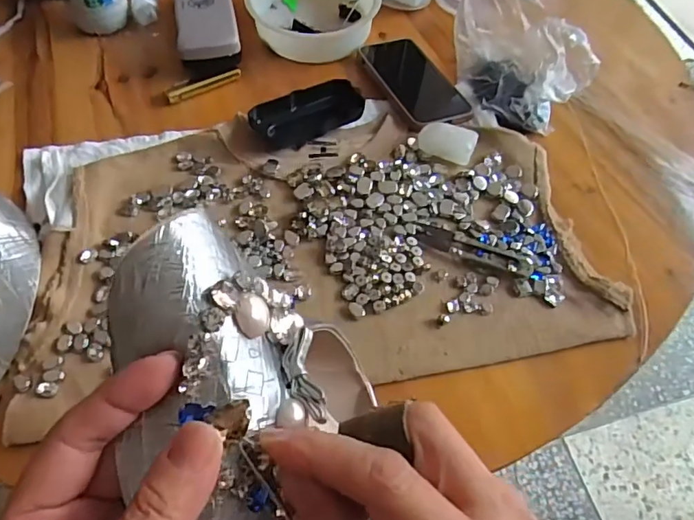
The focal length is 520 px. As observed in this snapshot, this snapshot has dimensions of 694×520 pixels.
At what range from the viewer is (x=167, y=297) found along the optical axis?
184 mm

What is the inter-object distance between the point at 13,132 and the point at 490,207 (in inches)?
18.06

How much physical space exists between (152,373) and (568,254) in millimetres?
371

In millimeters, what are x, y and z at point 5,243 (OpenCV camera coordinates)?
(-264, -13, 403)

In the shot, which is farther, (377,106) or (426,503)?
(377,106)

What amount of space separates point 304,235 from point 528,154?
0.759ft

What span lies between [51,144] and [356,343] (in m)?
0.345

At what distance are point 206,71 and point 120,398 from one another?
444 mm

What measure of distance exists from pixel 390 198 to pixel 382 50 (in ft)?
1.200

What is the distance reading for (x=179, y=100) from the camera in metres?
0.529

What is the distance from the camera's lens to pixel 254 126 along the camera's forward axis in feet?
1.619

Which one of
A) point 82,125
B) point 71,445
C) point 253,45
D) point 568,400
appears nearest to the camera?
point 71,445

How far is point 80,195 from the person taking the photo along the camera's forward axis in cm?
43.9

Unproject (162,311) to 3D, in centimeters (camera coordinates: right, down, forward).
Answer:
(-6.5, 1.8, 18.3)

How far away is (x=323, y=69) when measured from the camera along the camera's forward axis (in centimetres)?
56.9

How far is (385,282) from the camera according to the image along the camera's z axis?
0.419m

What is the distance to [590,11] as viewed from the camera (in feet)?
2.243

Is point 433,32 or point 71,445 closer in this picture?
point 71,445

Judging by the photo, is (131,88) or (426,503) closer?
(426,503)

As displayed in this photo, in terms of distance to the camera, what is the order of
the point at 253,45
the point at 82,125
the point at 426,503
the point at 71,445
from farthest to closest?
the point at 253,45 → the point at 82,125 → the point at 71,445 → the point at 426,503

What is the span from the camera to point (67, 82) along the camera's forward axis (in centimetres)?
53.9

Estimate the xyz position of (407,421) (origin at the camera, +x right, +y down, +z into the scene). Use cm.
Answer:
(2.0, 5.3, 17.2)

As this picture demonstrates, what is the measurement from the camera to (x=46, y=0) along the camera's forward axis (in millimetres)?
608
